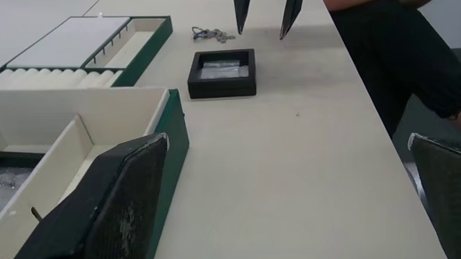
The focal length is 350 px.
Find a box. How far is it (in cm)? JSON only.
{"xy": [221, 74], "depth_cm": 38.3}
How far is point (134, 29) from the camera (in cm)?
49.6
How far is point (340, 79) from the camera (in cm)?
36.7
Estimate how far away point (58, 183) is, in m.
0.250
